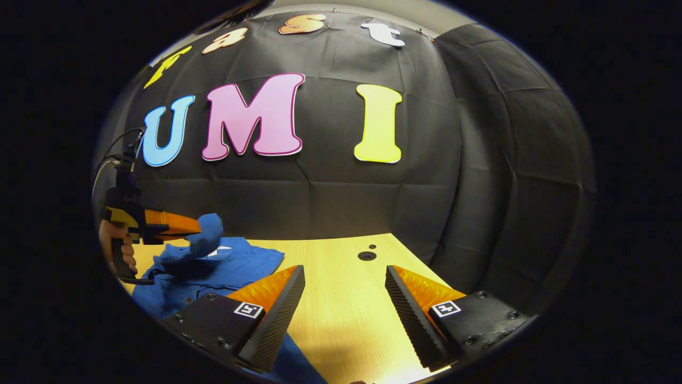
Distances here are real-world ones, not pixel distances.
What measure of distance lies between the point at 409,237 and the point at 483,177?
42.7cm

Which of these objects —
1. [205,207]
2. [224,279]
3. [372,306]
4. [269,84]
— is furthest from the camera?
[205,207]

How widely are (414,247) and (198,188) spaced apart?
2.967 feet

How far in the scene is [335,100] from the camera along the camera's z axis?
44.8 cm

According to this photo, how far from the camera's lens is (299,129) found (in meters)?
0.452

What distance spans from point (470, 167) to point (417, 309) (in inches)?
28.84

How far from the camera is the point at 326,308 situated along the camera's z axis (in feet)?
0.848

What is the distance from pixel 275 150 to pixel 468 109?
841 millimetres

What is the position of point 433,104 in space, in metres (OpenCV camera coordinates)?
(0.373, -0.424, 0.525)

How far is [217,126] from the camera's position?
0.389 m

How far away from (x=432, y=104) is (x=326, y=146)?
48.1cm

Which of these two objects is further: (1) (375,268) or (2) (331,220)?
(2) (331,220)

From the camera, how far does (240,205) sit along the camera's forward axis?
1.622ft

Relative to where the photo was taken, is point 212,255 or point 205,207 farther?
point 205,207

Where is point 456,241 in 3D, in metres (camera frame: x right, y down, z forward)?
(0.488, 0.219, 0.590)

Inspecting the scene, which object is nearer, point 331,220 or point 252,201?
point 252,201

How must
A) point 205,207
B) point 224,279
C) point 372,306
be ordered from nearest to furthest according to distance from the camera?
point 372,306 → point 224,279 → point 205,207

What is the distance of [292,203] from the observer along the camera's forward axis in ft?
1.729

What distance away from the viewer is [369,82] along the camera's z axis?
17.92 inches

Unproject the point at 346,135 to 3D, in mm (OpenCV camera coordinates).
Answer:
(11, -207, 486)

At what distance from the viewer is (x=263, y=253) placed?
0.437 m

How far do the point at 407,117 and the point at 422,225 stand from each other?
48.7 centimetres

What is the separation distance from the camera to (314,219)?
56.1cm
